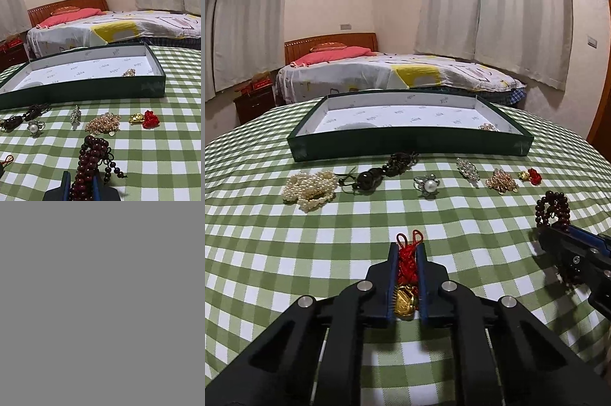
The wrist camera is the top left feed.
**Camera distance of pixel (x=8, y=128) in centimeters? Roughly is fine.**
22 centimeters.

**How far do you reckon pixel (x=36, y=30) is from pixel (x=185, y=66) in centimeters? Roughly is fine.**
208 centimeters.

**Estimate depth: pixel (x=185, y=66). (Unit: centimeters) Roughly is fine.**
33 centimeters.

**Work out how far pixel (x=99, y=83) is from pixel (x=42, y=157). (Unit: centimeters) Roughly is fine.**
13 centimeters.

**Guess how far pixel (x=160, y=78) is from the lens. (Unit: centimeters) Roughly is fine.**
21 centimeters.

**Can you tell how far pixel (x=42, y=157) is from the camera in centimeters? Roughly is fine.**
16 centimeters.

